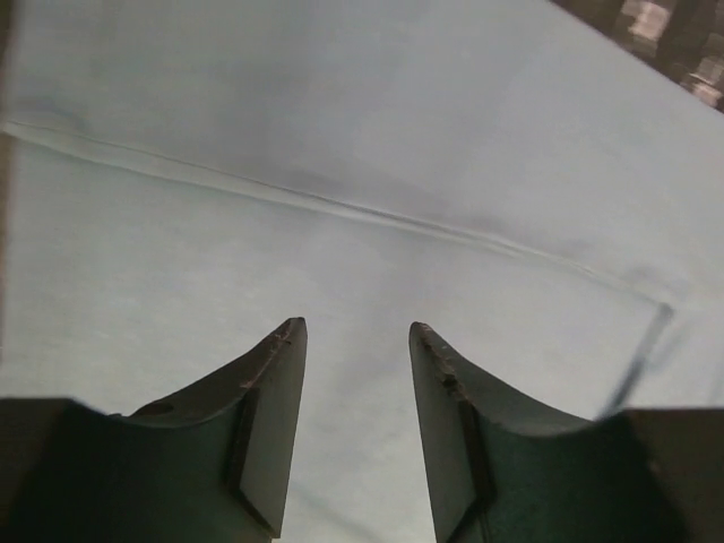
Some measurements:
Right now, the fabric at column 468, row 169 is 12.5 cm from the gripper tips.
